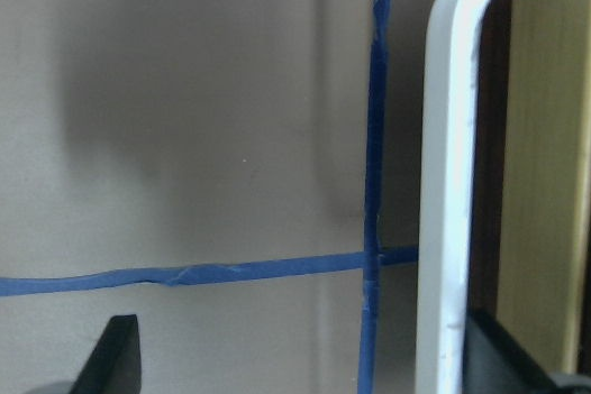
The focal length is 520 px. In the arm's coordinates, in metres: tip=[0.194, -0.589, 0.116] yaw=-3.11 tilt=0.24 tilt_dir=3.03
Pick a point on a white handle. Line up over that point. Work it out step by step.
White handle: pixel (448, 202)
Where the gripper would land: (223, 214)
Gap right in the picture ≈ 0.044 m
Gap up in the picture ≈ 0.038 m
Picture right, in the arm's axes = (cos(yaw), sin(yaw)) = (cos(-3.11), sin(-3.11)) = (-1.000, -0.032)
Picture up, in the arm's axes = (-sin(yaw), cos(yaw)) = (0.032, -1.000)
Move = gap right · picture right + gap up · picture up = 0.044 · (-1.000, -0.032) + 0.038 · (0.032, -1.000) = (-0.043, -0.039) m
New position = tip + move = (0.194, -0.589) + (-0.043, -0.039) = (0.151, -0.628) m
Distance to move = √((-0.043)² + (-0.039)²) = 0.058 m
Lined up before the move (within 0.02 m)? 0.058 ≥ 0.02, so no
